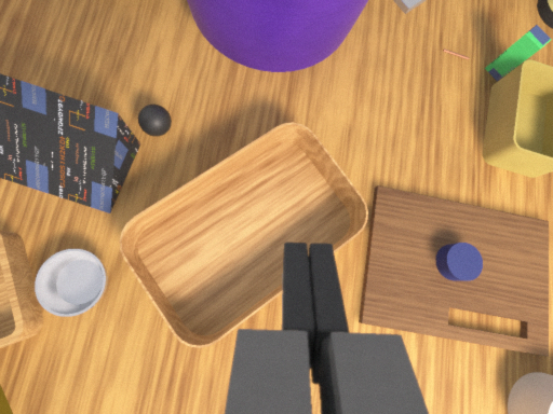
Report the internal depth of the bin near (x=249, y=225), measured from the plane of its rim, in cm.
5 centimetres
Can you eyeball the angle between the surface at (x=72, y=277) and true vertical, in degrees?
90°
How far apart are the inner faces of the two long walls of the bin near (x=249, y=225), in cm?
12 centimetres
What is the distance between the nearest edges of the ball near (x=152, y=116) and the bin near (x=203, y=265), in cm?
7 centimetres
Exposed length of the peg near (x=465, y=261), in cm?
2 centimetres
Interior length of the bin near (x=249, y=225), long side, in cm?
20 centimetres
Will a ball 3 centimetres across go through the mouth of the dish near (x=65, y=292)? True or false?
true
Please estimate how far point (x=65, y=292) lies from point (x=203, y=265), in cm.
13 centimetres
